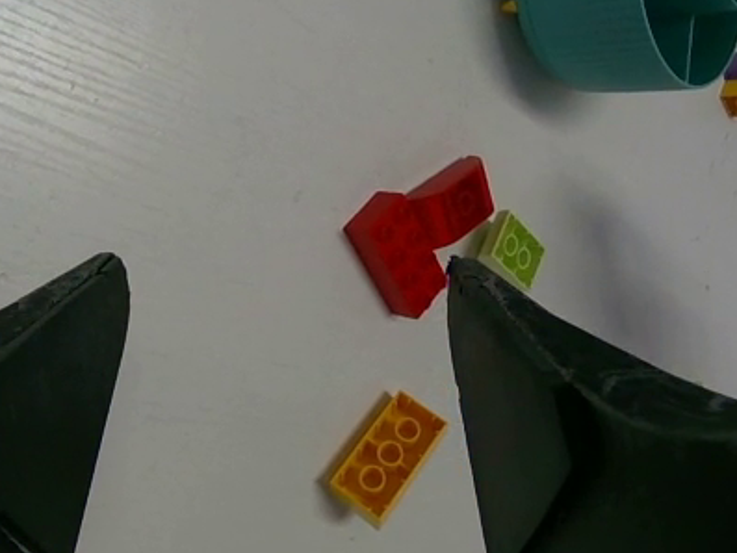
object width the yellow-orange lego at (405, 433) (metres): 0.034
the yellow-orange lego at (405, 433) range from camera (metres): 0.391
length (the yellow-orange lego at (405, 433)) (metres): 0.065
